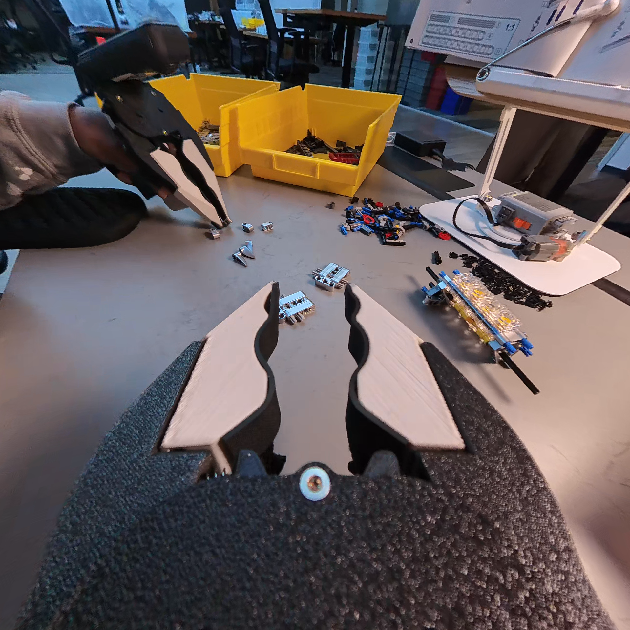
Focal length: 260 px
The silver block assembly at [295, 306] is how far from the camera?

Roughly 10.0 inches.

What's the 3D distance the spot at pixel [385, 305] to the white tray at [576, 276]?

Roughly 9.6 inches.

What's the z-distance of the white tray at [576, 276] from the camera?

Roughly 12.3 inches.

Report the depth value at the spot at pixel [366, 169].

Roughly 18.0 inches.

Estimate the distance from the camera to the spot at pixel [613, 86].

Roughly 8.6 inches.

